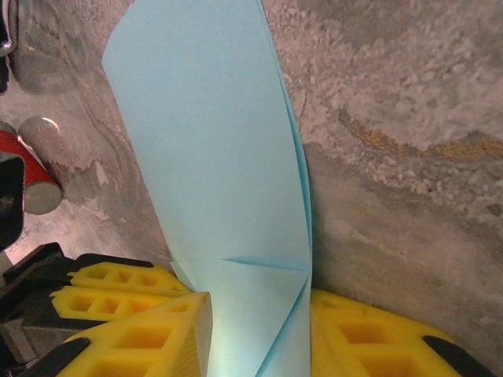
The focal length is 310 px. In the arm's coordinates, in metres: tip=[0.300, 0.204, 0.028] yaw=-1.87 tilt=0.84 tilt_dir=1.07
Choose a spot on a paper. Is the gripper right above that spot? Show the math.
Paper: at (192, 71)
Spot straight below the gripper: (280, 290)
Gap right in the picture: about -0.040 m
Gap up in the picture: about 0.070 m
Picture right, in the arm's axes = (cos(yaw), sin(yaw)) = (cos(-1.87), sin(-1.87)) = (-0.295, -0.956)
Picture up, in the arm's axes = (-sin(yaw), cos(yaw)) = (0.956, -0.295)
Move = gap right * picture right + gap up * picture up = -0.040 * (-0.295, -0.956) + 0.070 * (0.956, -0.295) = (0.079, 0.018) m
Target = tip + move = (0.300, 0.204) + (0.079, 0.018) = (0.379, 0.222) m
Length of the move = sqrt(0.079^2 + 0.018^2) = 0.081 m
Lined up (within 0.02 m)? 0.081 >= 0.02, so no
